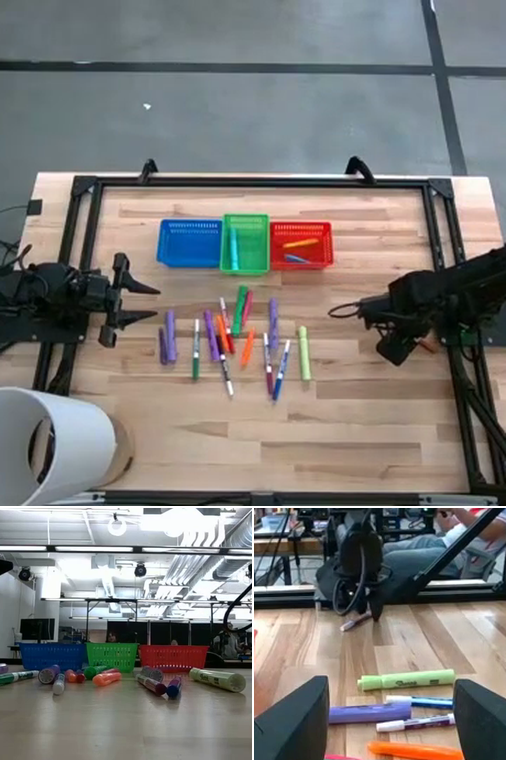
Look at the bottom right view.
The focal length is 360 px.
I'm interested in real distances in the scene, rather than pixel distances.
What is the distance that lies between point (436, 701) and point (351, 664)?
15.2 centimetres

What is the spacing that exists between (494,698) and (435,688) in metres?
0.371

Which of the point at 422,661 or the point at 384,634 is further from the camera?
the point at 384,634

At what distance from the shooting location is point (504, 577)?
77.6 cm

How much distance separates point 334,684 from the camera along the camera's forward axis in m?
0.464

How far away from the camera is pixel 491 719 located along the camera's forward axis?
0.274 feet

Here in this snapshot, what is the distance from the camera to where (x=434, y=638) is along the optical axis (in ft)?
1.979

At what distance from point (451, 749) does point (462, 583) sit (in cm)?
56.7

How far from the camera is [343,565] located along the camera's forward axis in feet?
1.675

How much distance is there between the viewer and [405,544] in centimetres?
193.4

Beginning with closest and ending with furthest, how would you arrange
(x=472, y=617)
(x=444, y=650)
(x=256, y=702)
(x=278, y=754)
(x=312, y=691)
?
(x=278, y=754) < (x=312, y=691) < (x=256, y=702) < (x=444, y=650) < (x=472, y=617)

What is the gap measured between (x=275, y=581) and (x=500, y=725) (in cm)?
228.7

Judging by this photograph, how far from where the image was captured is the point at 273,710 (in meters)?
0.078

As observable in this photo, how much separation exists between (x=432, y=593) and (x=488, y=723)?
0.712 meters

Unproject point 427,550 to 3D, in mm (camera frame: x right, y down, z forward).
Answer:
(244, -436, 1875)

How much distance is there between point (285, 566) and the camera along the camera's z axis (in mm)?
1998

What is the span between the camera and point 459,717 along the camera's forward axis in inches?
4.05

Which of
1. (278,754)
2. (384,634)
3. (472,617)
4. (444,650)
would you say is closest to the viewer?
(278,754)

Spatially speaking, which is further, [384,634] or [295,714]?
[384,634]

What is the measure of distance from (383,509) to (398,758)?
0.365 metres

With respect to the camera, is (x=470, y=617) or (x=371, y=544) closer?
(x=371, y=544)

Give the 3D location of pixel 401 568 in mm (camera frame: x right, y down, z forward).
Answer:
(111, -341, 1855)

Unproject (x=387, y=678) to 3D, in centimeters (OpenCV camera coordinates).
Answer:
(0.9, 5.5, 45.1)
